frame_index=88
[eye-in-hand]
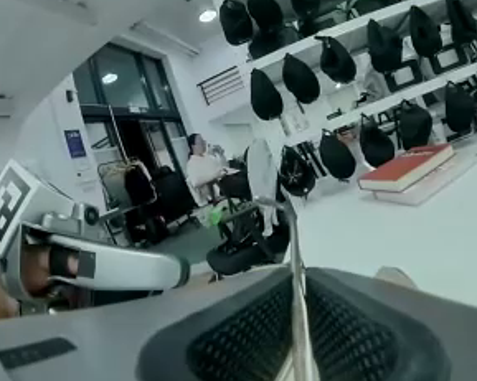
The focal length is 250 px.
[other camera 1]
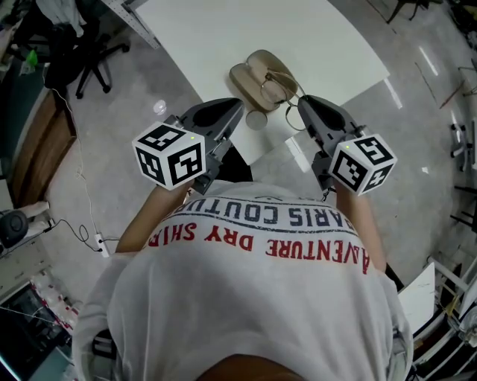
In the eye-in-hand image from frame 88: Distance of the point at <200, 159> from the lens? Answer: 265.3 cm
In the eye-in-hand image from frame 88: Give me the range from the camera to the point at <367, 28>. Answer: 87.7 cm
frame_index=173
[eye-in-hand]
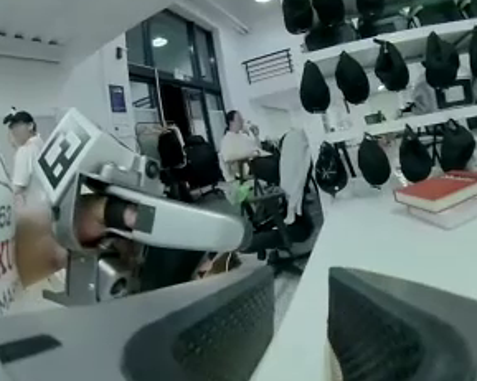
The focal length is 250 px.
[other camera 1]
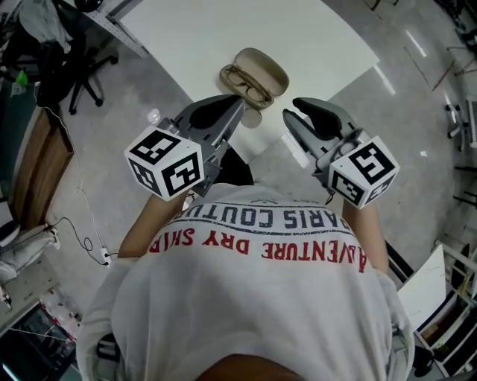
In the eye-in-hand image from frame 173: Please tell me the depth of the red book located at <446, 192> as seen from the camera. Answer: 48.3 cm
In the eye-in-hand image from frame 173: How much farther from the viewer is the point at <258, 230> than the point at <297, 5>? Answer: 76.1 cm
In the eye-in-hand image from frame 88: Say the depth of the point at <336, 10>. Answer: 104.7 cm
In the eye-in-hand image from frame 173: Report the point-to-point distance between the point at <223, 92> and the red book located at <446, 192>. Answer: 635.1 cm
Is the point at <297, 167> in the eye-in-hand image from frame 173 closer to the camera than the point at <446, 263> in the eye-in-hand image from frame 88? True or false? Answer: false
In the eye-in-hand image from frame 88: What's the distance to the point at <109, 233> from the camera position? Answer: 364.3 cm
